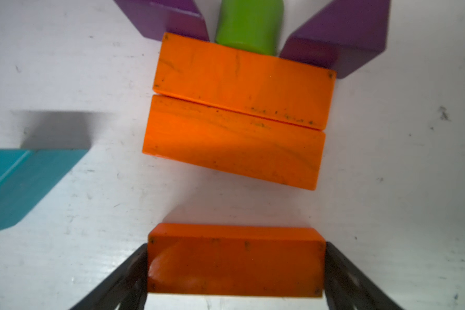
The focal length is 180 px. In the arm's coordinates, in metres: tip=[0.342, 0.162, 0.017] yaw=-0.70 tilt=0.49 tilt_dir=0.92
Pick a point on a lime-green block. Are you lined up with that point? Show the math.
Lime-green block: at (249, 24)
Where the gripper would land: (237, 252)
Error right in the image ≈ 0.005 m
Error up in the image ≈ 0.110 m
Image right, in the arm's axes = (cos(yaw), sin(yaw)) = (cos(-0.70), sin(-0.70)) = (0.765, -0.644)
Image up, in the arm's axes = (-sin(yaw), cos(yaw)) = (0.644, 0.765)
Move = error right × image right + error up × image up = 0.005 × (0.765, -0.644) + 0.110 × (0.644, 0.765) = (0.075, 0.081) m
New position = tip + move = (0.342, 0.162) + (0.075, 0.081) = (0.417, 0.243) m
Length of the move = √(0.075² + 0.081²) = 0.110 m
Lined up (within 0.02 m)? 0.110 ≥ 0.02, so no
